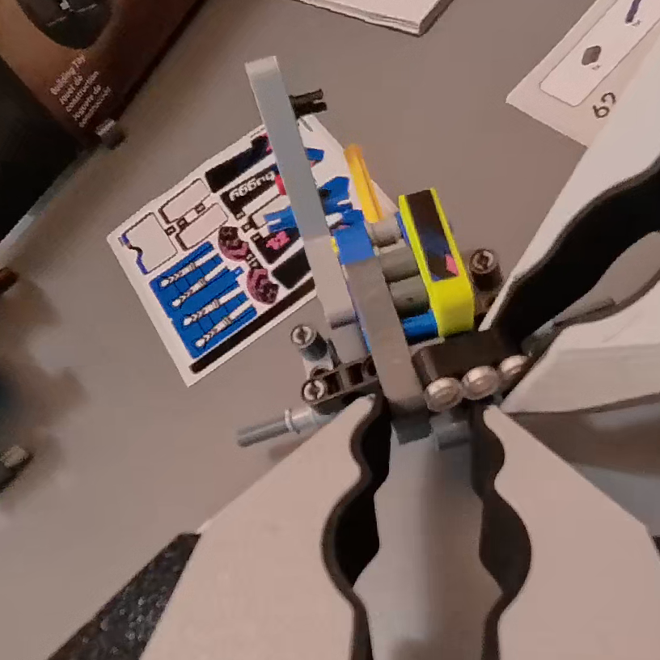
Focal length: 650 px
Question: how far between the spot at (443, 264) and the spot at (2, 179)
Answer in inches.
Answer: Around 7.5 in.

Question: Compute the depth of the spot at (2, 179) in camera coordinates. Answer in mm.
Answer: That's 268 mm.

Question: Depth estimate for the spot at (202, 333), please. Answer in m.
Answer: Depth: 0.219 m.

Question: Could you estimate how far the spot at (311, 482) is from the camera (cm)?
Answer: It's 10.5 cm away.

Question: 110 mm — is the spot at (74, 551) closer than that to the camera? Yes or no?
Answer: no

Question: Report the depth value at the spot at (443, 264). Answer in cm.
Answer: Maybe 14.0 cm.

